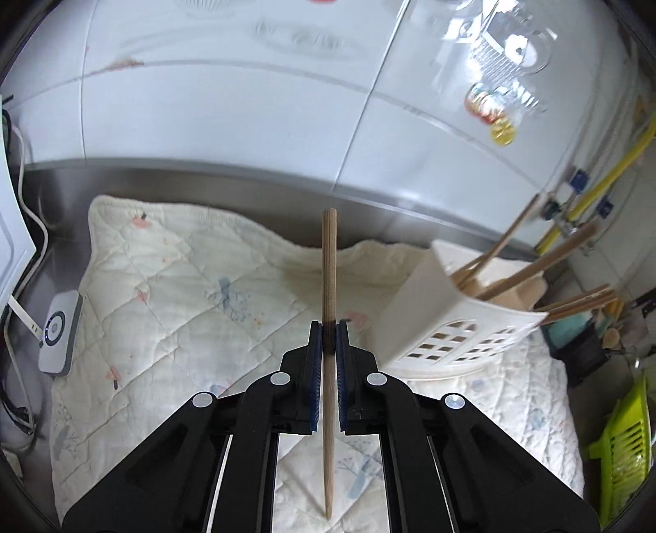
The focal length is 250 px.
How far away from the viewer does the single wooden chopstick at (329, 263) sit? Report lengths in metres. Roughly 0.121 metres from the viewpoint.
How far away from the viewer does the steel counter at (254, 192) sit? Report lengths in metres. Roughly 0.242 metres from the viewpoint.
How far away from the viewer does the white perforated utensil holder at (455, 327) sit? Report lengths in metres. Roughly 0.181 metres from the viewpoint.
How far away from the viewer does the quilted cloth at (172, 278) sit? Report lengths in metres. Roughly 0.246 metres from the viewpoint.
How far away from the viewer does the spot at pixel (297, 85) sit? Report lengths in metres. Roughly 0.190 metres from the viewpoint.
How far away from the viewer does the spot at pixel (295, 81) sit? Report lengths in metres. Roughly 0.187 metres from the viewpoint.
